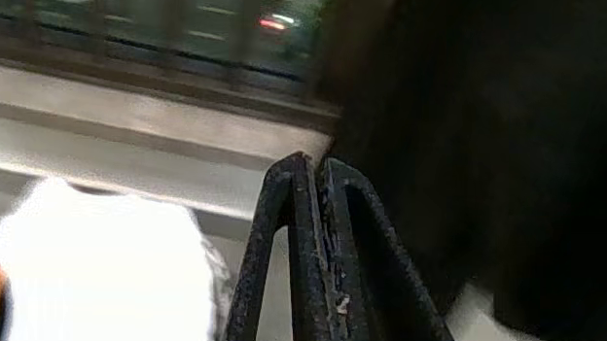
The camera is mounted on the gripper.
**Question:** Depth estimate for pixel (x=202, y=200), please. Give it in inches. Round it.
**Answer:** Roughly 50 in.

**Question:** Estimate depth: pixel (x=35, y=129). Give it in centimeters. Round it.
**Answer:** Estimated at 117 cm.

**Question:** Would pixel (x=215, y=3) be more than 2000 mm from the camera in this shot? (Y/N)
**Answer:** N.

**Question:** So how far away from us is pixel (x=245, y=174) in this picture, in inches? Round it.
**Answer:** 47 in from the camera.

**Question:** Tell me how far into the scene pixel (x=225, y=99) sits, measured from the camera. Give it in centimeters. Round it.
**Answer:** 116 cm or so.

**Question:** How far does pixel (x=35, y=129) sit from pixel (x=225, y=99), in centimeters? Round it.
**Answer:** 37 cm or so.

